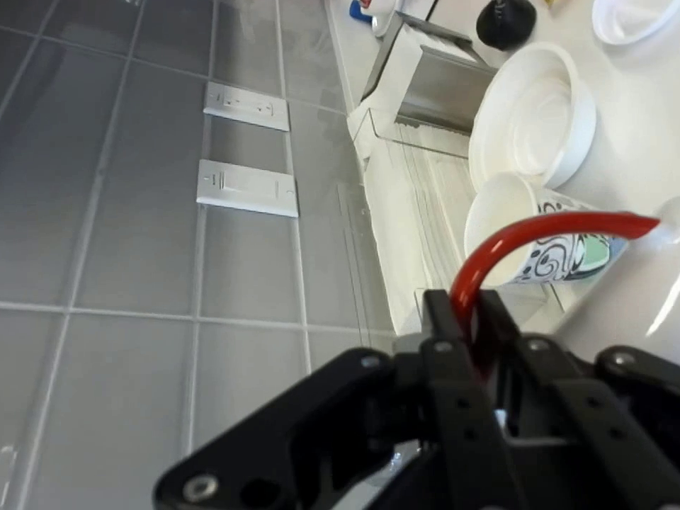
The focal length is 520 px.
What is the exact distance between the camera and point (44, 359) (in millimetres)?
416

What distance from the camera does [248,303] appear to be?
0.512 m

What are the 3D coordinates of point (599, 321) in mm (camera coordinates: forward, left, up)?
(175, -90, -23)

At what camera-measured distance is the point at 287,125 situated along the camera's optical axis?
712mm

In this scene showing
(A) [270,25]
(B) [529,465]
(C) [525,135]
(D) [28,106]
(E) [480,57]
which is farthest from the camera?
(A) [270,25]

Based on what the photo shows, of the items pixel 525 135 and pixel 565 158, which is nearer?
pixel 565 158

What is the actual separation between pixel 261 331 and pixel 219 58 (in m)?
0.449

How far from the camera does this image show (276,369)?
18.82 inches

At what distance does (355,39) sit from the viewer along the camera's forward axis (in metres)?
0.927

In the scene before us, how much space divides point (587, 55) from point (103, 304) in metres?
0.493

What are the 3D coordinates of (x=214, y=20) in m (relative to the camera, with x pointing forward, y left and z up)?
(0.818, 0.192, 0.361)

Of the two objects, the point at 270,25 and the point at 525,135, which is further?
the point at 270,25

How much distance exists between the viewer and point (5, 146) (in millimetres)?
529

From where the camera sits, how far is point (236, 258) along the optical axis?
1.777 ft

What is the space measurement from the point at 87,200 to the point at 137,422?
231 millimetres

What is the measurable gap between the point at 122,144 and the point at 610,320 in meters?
0.549

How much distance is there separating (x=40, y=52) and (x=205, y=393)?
46.7cm

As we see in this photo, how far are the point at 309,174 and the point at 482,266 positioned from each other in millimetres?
516

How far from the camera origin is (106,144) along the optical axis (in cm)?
57.8

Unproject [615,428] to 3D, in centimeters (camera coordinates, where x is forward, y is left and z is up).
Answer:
(8.8, -4.8, -3.0)

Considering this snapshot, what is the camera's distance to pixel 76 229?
499mm

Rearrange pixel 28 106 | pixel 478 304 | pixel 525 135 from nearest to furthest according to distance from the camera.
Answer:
pixel 478 304 → pixel 525 135 → pixel 28 106

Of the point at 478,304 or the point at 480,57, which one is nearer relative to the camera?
the point at 478,304
